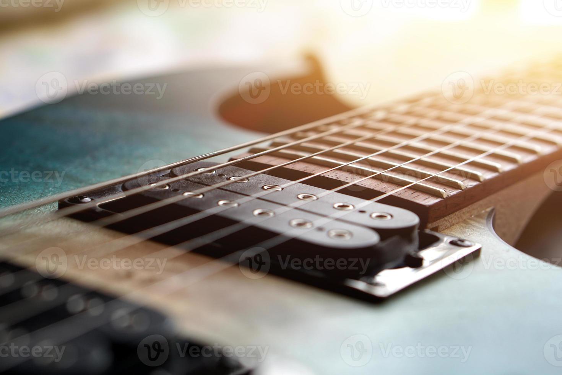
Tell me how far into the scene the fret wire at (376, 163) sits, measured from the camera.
The distance from the camera to the fret wire at (376, 163) is 21.9cm.

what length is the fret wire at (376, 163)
The maximum extent of the fret wire at (376, 163) is roughly 5.2cm.

